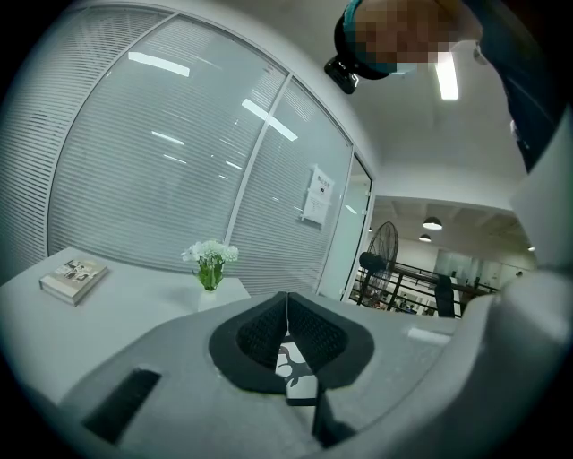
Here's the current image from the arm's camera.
Find out if the point at (307,252) is farther than 90 cm from the camera

yes

Verify: the point at (286,112) has smaller depth from the camera than the point at (382,138).

yes

depth from camera for the point at (207,176)
[centimeters] Roughly is fine. Leave out the unit.

63

From where this photo was taken, how far away is the point at (386,145) in centimeters? Roughly is fine. Leave out the unit.

212

I'm wondering how far the point at (236,272) is from the point at (207,176). [centimeters] Roughly is fine. Leave out the unit.

61

What depth does the camera see the point at (354,113) at in centimeters? Roughly is fine. Leave out the unit.

142

Estimate how far from the lens the point at (236,272) is. [centimeters] Roughly is fine. Leave out the unit.

82

